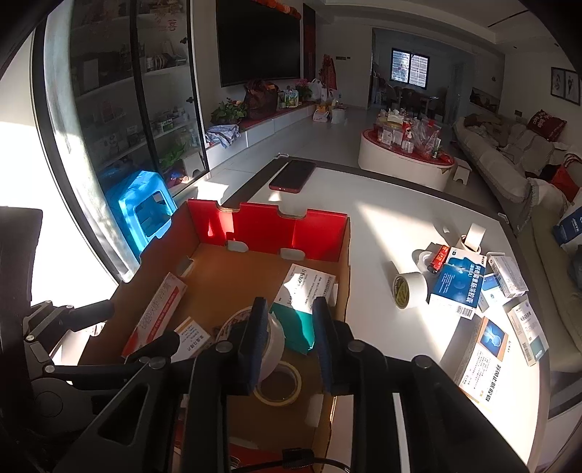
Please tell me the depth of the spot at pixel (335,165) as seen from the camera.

589 mm

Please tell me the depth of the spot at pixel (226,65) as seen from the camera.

1532 mm

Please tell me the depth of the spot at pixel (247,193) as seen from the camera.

489 mm

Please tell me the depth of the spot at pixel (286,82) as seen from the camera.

2666 mm

